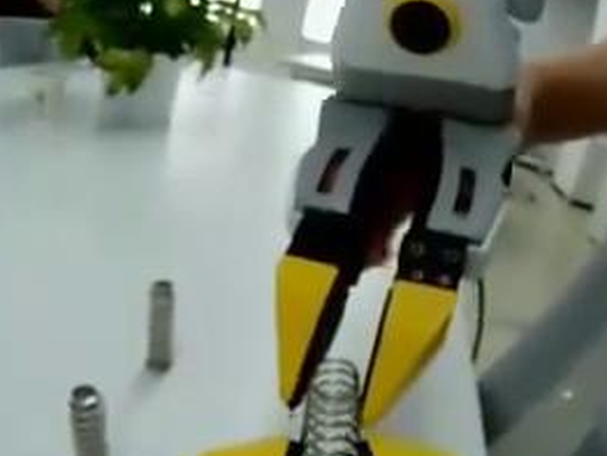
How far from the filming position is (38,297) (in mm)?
315

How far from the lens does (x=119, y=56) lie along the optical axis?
69.0 centimetres

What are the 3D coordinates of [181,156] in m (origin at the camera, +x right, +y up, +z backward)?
(-0.177, 0.103, -0.692)

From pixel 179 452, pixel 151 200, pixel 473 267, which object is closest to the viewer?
pixel 473 267

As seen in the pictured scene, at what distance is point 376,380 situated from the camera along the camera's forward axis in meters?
0.138

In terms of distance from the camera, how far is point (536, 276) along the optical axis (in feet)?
8.094

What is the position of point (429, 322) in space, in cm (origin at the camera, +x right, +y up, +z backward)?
(3.8, -2.9, -14.5)

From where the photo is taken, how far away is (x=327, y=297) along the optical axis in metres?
0.155

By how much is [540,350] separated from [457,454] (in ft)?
0.315

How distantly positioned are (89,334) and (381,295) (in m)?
0.243

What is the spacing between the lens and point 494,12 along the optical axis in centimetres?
15.9

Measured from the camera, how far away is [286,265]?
0.163 metres

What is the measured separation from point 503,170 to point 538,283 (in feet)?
8.289

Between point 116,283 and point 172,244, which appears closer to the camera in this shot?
point 116,283

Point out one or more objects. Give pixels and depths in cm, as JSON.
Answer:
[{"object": "coil", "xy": [334, 417], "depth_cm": 13.0}]

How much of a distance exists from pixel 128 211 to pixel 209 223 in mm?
86

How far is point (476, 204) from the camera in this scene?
170 mm

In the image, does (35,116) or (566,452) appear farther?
(35,116)
